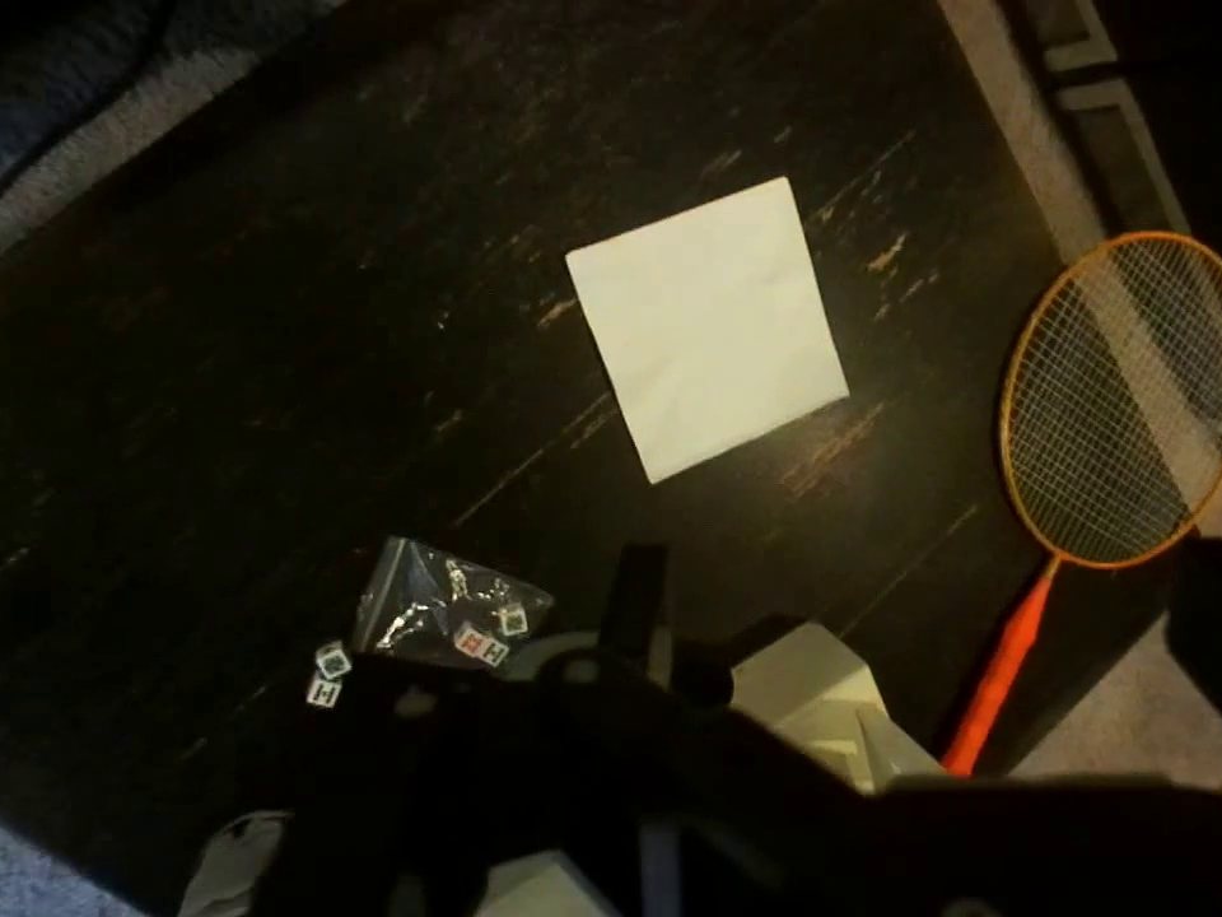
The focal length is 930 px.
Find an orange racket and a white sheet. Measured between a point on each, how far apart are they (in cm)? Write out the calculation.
Orange racket: pixel (1118, 406), depth ≈ 80.1 cm
White sheet: pixel (709, 329), depth ≈ 66.2 cm
Offset across the image ≈ 34.7 cm
Depth offset = 80.1 - 66.2 = 13.9 cm
Total distance = sqrt(offset across the image^2 + depth offset^2) = sqrt(34.7^2 + 13.9^2) = 37.4 cm
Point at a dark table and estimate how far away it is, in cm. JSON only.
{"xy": [349, 383], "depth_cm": 58.0}
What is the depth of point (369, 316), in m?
0.578
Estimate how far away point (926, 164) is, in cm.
70.0
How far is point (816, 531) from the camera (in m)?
0.723
